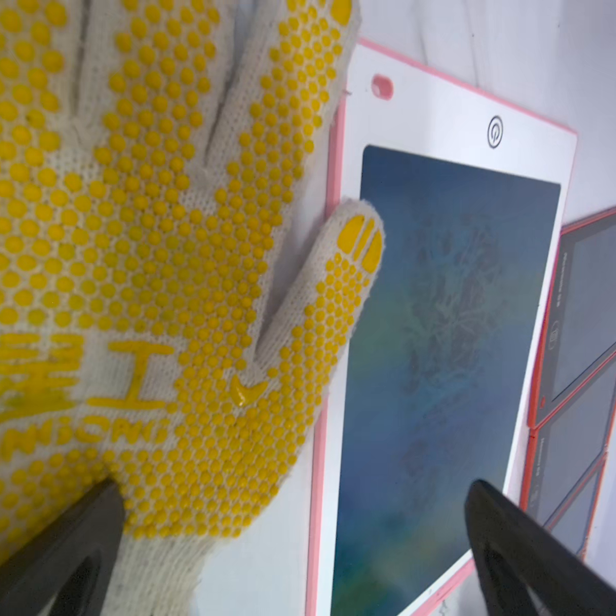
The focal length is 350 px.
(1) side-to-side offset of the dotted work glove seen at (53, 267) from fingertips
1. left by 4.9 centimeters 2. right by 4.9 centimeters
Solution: 1
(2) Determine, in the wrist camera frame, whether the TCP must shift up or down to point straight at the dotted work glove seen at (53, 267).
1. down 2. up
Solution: 2
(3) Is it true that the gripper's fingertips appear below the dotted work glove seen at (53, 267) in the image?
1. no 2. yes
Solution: 2
